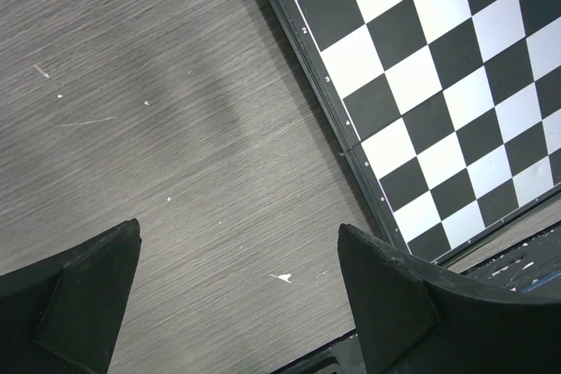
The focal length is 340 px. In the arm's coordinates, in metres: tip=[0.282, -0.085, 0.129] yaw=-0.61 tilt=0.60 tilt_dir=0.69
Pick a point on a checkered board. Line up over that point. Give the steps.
Checkered board: at (439, 74)
Where the gripper would land: (213, 168)
Offset right in the image ~ 0.168 m
Offset up in the image ~ 0.069 m
Image right, in the arm's axes = (cos(yaw), sin(yaw)) = (cos(-0.61), sin(-0.61)) = (0.820, -0.573)
Image up, in the arm's axes = (-sin(yaw), cos(yaw)) = (0.573, 0.820)
Move = offset right * image right + offset up * image up = 0.168 * (0.820, -0.573) + 0.069 * (0.573, 0.820) = (0.177, -0.040) m
Goal = tip + move = (0.282, -0.085) + (0.177, -0.040) = (0.459, -0.125) m
Length of the move = sqrt(0.177**2 + (-0.040)**2) = 0.181 m
Lined up to begin with (within 0.02 m)? 0.181 >= 0.02, so no
